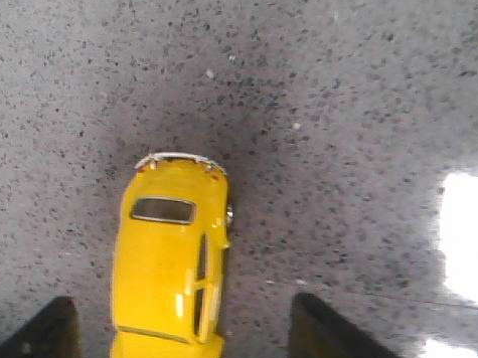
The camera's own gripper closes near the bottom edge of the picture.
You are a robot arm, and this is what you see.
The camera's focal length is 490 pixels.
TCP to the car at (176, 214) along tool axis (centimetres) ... 8.1
